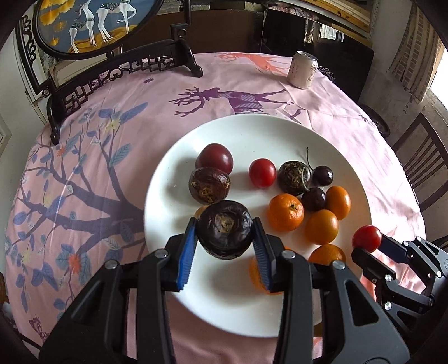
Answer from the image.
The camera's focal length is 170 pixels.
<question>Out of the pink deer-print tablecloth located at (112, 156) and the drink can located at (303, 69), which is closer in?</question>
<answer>the pink deer-print tablecloth</answer>
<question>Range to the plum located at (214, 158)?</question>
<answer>Estimated at 17.2 centimetres.</answer>
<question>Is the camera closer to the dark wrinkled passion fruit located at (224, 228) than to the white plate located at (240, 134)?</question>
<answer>yes</answer>
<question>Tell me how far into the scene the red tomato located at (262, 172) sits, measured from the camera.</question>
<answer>The camera is 17.7 centimetres from the red tomato located at (262, 172).</answer>
